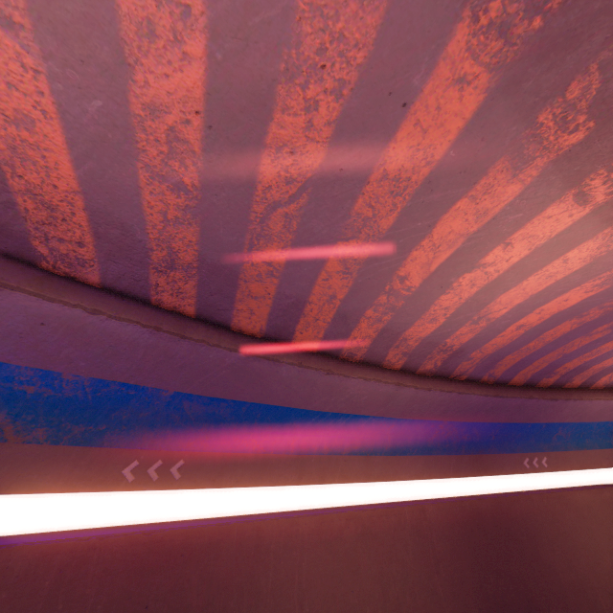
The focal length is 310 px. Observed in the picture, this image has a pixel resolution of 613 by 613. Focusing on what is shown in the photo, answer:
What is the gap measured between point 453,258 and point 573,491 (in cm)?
1577

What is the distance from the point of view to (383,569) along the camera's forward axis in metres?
9.94

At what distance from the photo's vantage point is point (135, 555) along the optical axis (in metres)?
6.73

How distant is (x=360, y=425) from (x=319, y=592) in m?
4.67

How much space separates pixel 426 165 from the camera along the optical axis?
14.9 ft

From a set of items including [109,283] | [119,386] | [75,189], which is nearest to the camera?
[75,189]

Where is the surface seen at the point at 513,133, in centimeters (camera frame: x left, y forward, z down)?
(-282, 417, -235)

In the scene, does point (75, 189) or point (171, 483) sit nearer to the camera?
point (75, 189)

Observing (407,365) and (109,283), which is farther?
(407,365)

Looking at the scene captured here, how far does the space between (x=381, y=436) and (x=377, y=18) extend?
37.5 ft

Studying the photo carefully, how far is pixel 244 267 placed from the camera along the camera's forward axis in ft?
19.9

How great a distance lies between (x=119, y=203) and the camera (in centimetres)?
466

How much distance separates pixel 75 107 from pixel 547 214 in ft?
24.0

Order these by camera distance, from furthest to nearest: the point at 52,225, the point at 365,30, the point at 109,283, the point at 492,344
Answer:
the point at 492,344 → the point at 109,283 → the point at 52,225 → the point at 365,30

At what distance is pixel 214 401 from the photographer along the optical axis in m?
7.85

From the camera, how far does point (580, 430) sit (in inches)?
591

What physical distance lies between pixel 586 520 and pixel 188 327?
19317 millimetres

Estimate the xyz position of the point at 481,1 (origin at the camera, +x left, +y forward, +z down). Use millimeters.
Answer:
(-1710, 2998, -2984)

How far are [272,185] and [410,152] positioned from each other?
2061mm

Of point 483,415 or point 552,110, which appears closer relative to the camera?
point 552,110

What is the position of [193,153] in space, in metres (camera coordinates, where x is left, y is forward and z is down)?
(1.54, 4.20, -2.09)

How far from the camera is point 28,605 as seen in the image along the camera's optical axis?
18.0ft

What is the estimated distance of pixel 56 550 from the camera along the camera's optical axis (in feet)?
19.6
